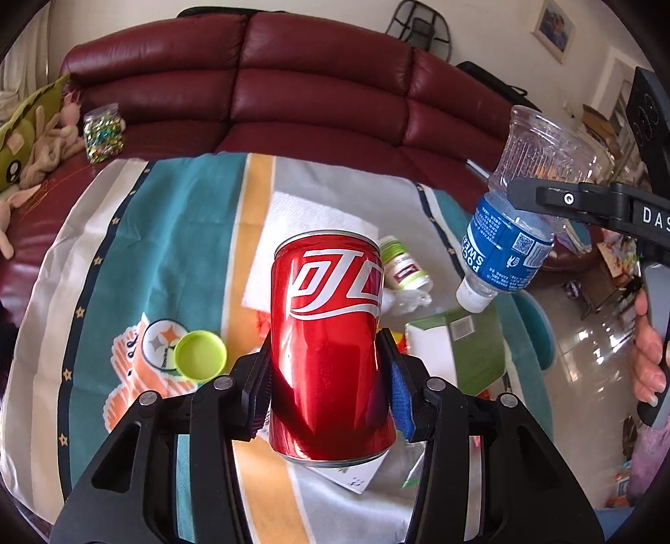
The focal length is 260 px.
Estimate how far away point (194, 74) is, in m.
0.677
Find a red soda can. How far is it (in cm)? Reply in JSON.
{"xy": [329, 334], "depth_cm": 9.2}
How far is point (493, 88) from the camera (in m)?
0.901
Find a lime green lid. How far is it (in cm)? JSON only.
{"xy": [201, 355], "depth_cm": 24.4}
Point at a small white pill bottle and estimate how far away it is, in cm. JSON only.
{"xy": [404, 265], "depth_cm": 32.9}
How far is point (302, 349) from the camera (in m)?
0.091
